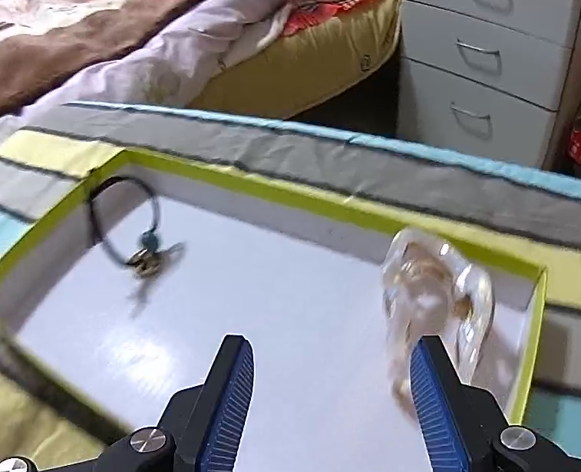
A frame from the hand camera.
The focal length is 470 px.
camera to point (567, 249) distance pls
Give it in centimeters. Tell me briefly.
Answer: Relative to the camera, point (567, 249) sits at a depth of 25.9 cm.
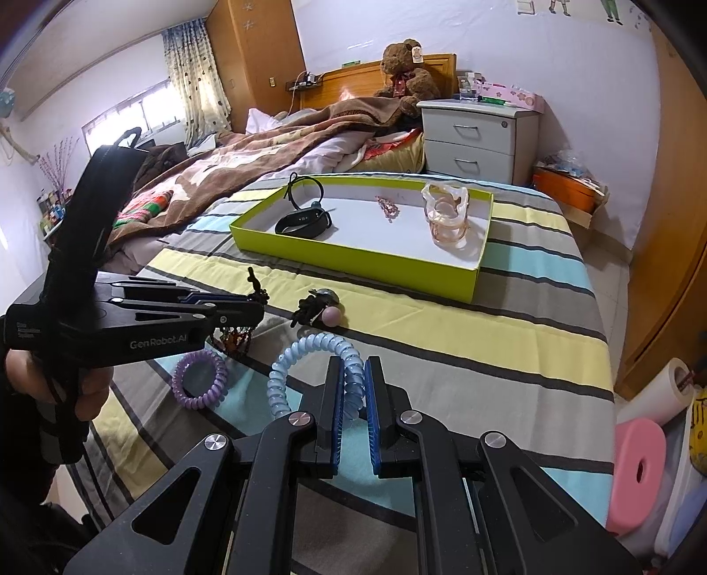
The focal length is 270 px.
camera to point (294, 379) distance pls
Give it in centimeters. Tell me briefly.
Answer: Relative to the camera, point (294, 379) sits at a depth of 17.7 cm.
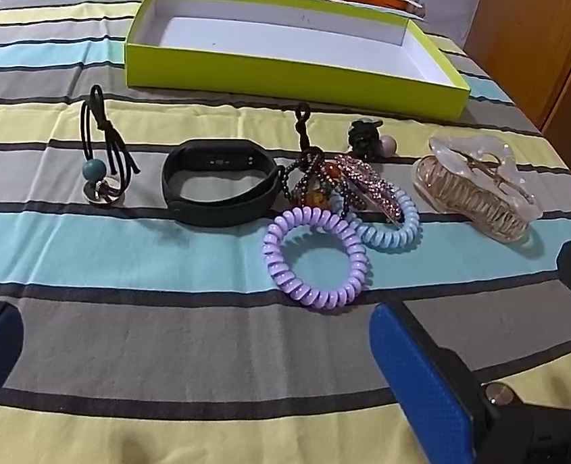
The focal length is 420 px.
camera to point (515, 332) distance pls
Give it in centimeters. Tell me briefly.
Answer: Relative to the camera, point (515, 332) sits at a depth of 20.5 cm.
